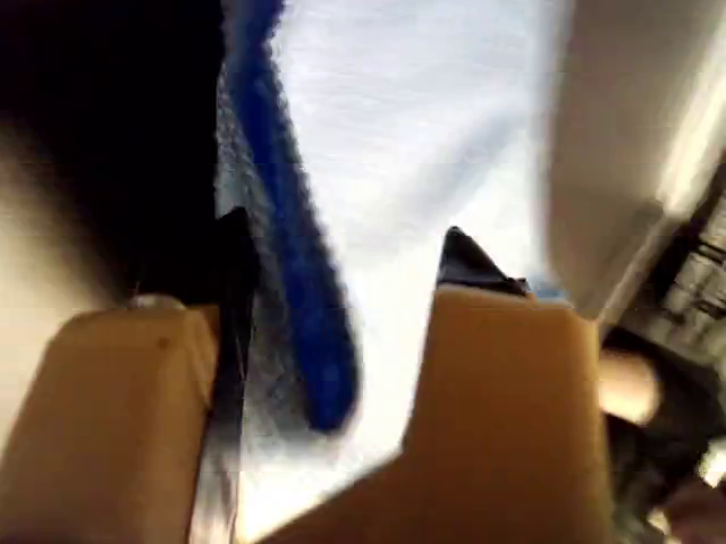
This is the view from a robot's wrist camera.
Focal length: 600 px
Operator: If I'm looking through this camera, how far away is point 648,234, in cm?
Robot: 67.2 centimeters
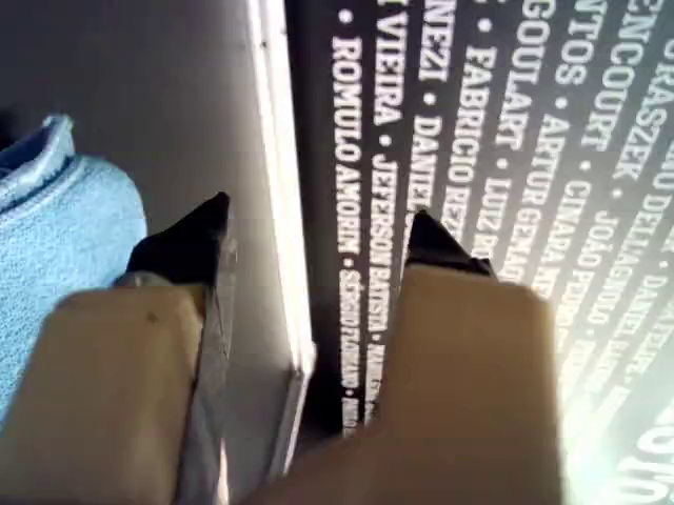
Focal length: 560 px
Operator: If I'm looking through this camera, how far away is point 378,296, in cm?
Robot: 81.5 centimeters
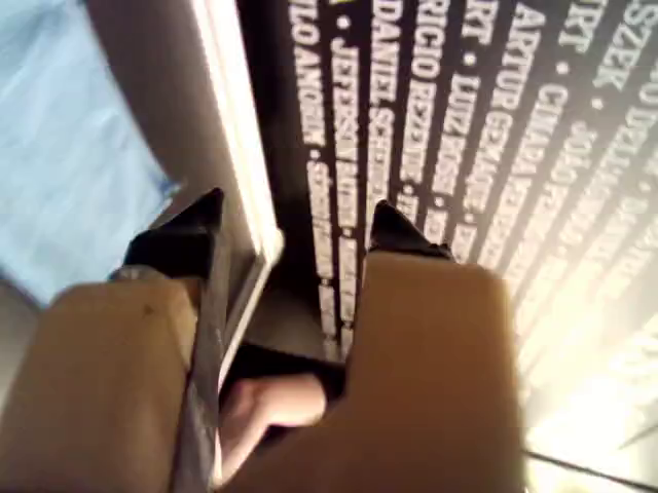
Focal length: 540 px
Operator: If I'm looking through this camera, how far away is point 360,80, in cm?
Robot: 60.0 centimeters
